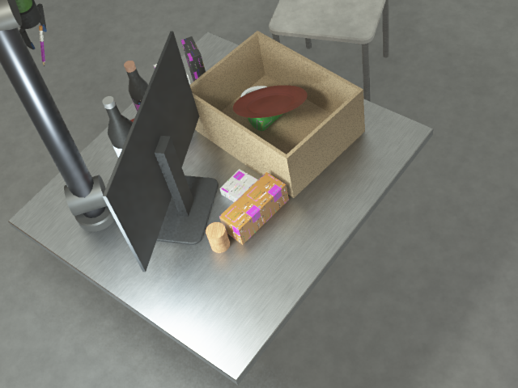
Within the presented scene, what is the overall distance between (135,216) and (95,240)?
0.34 metres

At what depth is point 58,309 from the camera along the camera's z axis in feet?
9.62

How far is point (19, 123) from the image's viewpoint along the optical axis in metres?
3.59

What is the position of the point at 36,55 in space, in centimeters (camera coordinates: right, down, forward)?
(-116.6, -72.9, 387.7)

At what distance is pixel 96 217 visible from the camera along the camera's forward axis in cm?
201.2

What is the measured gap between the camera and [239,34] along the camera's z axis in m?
3.75

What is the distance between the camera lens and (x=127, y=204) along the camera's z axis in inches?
65.73

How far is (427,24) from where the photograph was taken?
11.780 ft

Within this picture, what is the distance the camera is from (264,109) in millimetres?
2012

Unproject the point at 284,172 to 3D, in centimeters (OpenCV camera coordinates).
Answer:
(6.7, -5.6, 193.1)

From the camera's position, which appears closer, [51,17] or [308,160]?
[308,160]

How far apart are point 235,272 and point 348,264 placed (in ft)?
3.48

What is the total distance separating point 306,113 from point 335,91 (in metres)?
0.14

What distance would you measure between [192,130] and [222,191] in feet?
0.63

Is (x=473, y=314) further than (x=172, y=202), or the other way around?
(x=473, y=314)

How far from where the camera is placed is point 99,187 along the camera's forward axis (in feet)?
6.38

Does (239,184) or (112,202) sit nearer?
(112,202)
